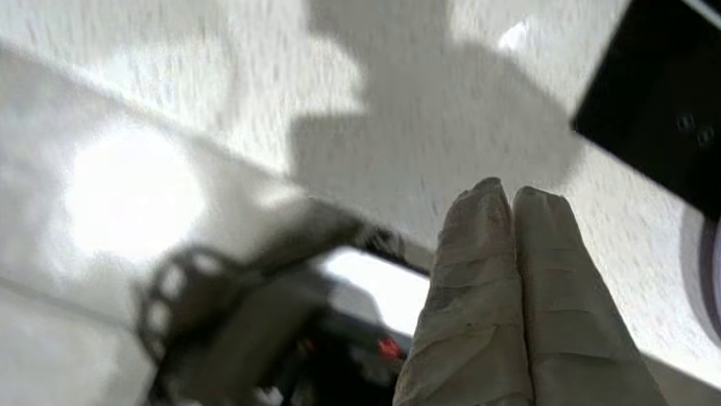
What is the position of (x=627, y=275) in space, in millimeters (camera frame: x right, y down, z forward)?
(170, 45, 413)

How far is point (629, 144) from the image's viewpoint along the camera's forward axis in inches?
15.87

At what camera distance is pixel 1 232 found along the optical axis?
113.8 centimetres

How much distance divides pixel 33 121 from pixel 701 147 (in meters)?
1.015

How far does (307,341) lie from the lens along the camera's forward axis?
100.3cm

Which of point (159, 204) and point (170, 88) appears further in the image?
point (159, 204)

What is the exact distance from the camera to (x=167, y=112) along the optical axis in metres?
0.348

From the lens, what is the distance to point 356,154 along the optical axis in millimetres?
370

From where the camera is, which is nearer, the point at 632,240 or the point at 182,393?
the point at 632,240

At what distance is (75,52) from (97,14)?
0.021 metres

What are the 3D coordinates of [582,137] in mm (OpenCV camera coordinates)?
(134, -40, 397)

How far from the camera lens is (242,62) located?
355 mm

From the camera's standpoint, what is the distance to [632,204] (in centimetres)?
40.9

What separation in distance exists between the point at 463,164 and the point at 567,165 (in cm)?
6.6

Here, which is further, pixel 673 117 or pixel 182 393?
pixel 182 393

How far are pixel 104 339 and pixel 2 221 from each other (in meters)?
0.243

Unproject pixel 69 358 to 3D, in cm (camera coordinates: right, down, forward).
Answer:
(-47.9, 26.0, 117.6)

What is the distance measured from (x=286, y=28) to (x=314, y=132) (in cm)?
5.3

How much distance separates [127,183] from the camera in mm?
1159

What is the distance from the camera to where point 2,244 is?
1.140 metres

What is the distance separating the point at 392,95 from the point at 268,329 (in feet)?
2.207
